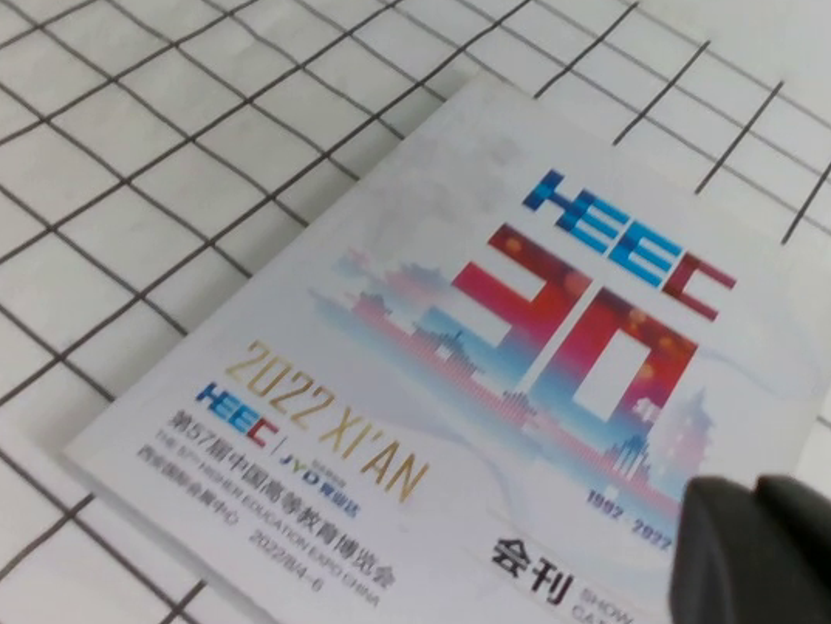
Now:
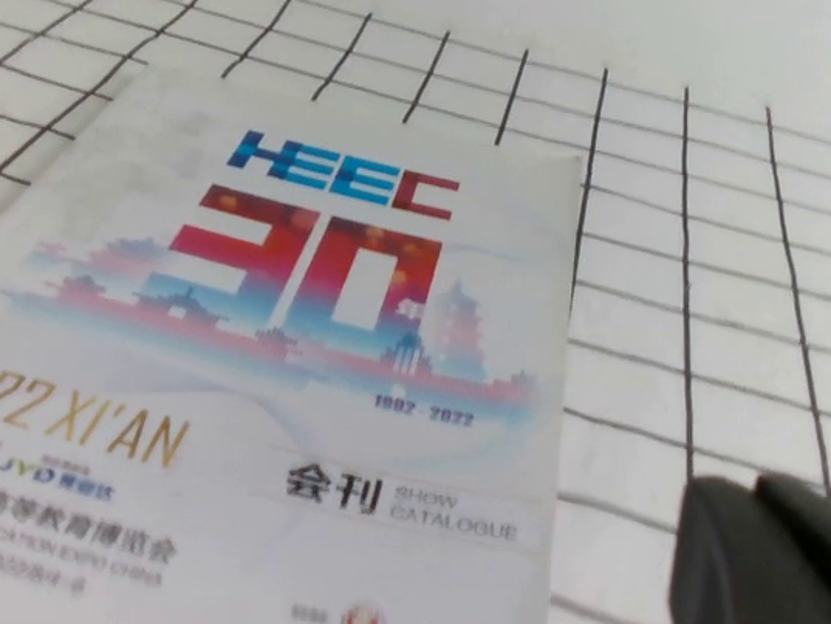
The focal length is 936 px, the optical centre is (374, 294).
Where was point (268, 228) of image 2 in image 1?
[541, 284]
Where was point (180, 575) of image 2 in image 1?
[392, 604]
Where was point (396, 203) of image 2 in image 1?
[667, 288]
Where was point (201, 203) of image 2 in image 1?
[490, 242]
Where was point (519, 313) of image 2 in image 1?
[748, 444]
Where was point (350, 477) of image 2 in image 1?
[547, 564]
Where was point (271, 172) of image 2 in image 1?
[559, 222]
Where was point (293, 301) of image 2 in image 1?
[544, 369]
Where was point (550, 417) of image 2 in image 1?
hidden
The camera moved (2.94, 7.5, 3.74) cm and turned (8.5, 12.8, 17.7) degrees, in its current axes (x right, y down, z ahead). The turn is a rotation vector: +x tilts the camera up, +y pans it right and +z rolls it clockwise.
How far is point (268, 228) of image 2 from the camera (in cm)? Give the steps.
In image 1: (541, 284)
Lens distortion: small
With the camera's turn undone = (541, 284) rotated by (-8.5, -12.8, -17.7) degrees = (344, 403)
Shift in y = 403 - 228 = 175 px
Pixels from centre = 403 - 294 = 109 px
Depth = (focal length * move down - pixels from centre * move ahead) / shift = (936 * 7.5 - 109 * 3.74) / 175 = (7020 - 407.66) / 175 = 6612.34 / 175 = 37.8 cm
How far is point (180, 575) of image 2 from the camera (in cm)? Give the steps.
In image 1: (392, 604)
Lens distortion: small
With the camera's turn undone = (392, 604) rotated by (-8.5, -12.8, -17.7) degrees = (302, 781)
Shift in y = 781 - 575 = 206 px
Pixels from centre = 781 - 294 = 487 px
Depth = (focal length * move down - pixels from centre * move ahead) / shift = (936 * 7.5 - 487 * 3.74) / 206 = (7020 - 1821.38) / 206 = 5198.62 / 206 = 25.2 cm
